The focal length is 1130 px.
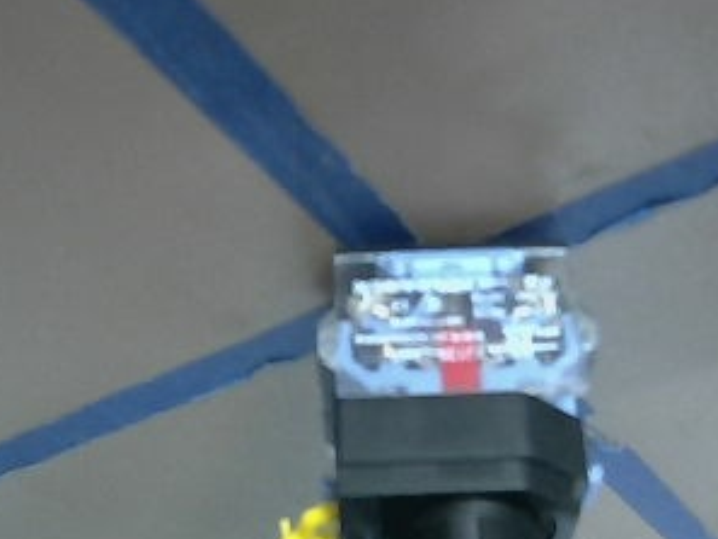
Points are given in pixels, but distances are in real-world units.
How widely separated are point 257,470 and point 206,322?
0.051 m

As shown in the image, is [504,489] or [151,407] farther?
[151,407]

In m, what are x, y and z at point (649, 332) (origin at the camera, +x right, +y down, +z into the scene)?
(0.049, 0.011, 0.189)

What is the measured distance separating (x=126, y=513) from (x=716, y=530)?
134mm

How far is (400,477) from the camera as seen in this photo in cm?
13.6

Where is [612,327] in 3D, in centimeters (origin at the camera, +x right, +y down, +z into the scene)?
(4.2, 1.0, 18.8)

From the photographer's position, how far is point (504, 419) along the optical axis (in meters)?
0.139

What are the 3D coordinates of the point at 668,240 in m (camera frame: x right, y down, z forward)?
(0.047, -0.004, 0.170)

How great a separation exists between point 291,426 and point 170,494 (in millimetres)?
35

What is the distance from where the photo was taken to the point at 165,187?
0.504 ft

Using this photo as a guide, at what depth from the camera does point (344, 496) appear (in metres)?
0.137

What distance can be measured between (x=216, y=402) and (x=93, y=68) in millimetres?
77

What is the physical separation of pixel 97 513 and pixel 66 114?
0.111 meters

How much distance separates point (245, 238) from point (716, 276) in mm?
75

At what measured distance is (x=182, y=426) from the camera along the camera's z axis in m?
0.203

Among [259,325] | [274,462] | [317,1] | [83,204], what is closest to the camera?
[317,1]

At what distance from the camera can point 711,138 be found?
6.03 inches

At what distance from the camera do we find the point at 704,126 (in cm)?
15.1

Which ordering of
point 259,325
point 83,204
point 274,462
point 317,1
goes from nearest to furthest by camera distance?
point 317,1
point 83,204
point 259,325
point 274,462

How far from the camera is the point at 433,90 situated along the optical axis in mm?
143

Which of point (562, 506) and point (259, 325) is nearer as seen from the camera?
point (562, 506)

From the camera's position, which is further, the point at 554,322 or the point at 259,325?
the point at 259,325

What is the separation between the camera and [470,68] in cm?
14.0
